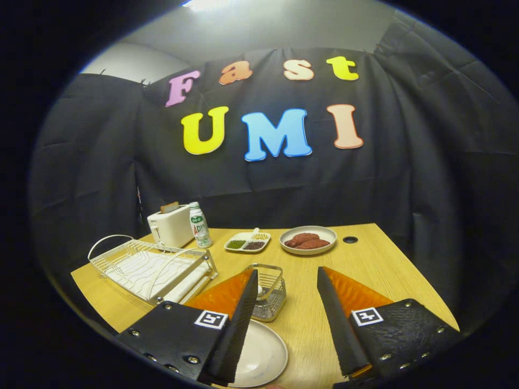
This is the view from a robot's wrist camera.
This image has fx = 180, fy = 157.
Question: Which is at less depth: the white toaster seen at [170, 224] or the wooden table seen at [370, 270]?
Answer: wooden table

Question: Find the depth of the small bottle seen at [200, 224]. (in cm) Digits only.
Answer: 61.8

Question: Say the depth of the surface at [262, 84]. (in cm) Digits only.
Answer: 80.5

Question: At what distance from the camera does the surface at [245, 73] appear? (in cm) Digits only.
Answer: 80.8

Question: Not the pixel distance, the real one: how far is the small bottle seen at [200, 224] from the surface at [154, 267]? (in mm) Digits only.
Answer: 255

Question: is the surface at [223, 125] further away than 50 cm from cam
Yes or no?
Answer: yes

